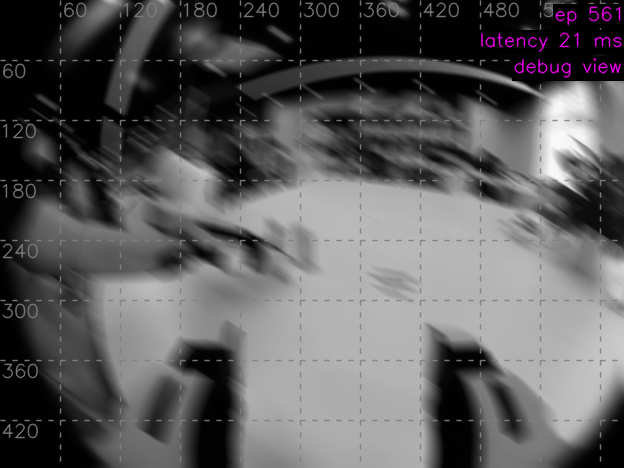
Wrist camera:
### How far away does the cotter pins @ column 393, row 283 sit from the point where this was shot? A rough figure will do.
0.3 m

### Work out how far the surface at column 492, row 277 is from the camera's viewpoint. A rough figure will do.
0.3 m

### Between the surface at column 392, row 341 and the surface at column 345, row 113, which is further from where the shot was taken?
the surface at column 345, row 113

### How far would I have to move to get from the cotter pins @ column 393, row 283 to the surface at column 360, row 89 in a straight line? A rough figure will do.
6.0 m

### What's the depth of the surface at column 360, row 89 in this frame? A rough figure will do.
4.5 m

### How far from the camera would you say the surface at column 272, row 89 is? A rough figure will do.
4.7 m

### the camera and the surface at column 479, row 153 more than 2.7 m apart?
yes

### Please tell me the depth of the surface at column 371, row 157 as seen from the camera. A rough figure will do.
4.6 m

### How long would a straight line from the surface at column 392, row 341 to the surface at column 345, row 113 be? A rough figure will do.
4.2 m

